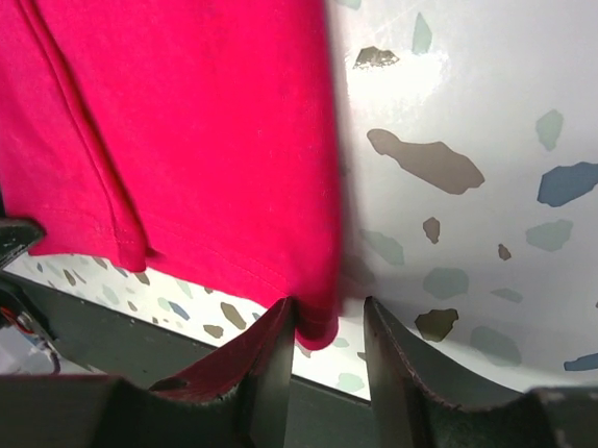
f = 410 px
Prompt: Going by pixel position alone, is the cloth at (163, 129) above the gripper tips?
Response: Yes.

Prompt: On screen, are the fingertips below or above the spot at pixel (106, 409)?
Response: Above.

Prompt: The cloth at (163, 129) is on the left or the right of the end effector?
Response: Left.

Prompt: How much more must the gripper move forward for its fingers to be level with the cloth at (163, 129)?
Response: 4.0cm.

